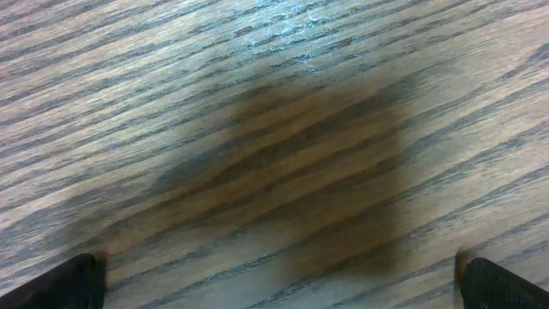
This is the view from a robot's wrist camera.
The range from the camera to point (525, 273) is 9.7 centimetres.
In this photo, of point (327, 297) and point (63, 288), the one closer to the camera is point (63, 288).
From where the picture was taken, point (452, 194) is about 9.5 centimetres away.
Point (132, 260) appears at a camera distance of 10.1 centimetres.
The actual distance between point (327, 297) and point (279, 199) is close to 3.1 centimetres.
